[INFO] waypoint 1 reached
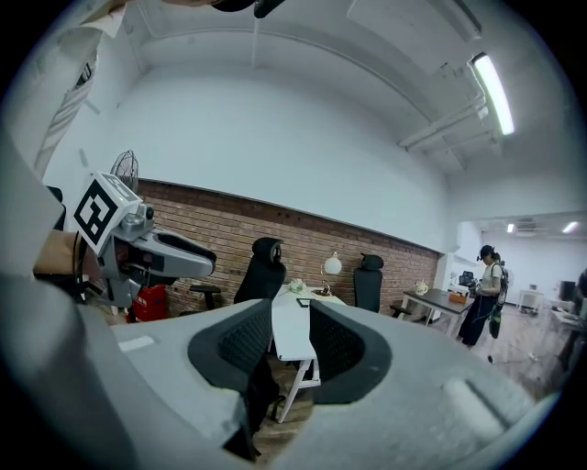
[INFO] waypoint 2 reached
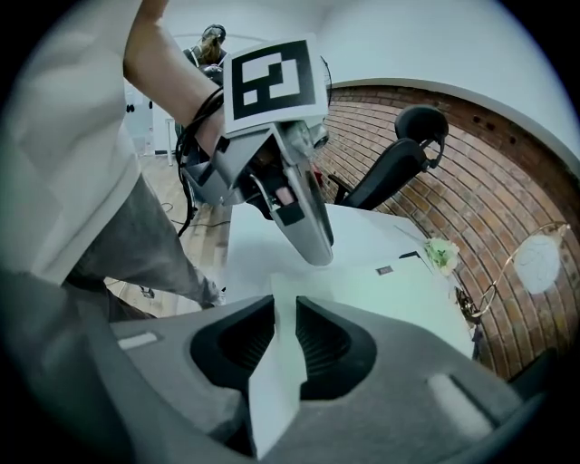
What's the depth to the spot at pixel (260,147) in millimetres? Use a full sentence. The spot at pixel (260,147) appears at a camera distance of 79 millimeters.
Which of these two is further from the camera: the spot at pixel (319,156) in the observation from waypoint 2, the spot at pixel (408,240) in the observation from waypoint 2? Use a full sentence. Seen from the camera, of the spot at pixel (319,156) in the observation from waypoint 2 and the spot at pixel (408,240) in the observation from waypoint 2 the further one is the spot at pixel (319,156) in the observation from waypoint 2.
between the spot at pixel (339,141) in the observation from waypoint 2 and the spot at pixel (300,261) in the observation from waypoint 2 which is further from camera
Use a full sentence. Comparing the spot at pixel (339,141) in the observation from waypoint 2 with the spot at pixel (300,261) in the observation from waypoint 2, the object at greater depth is the spot at pixel (339,141) in the observation from waypoint 2.
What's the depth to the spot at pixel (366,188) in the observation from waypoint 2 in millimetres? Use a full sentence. Seen from the camera, the spot at pixel (366,188) in the observation from waypoint 2 lies at a depth of 360 millimeters.
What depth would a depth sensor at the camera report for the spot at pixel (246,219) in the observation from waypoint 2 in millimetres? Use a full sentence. From the lens, the spot at pixel (246,219) in the observation from waypoint 2 is about 258 millimeters away.
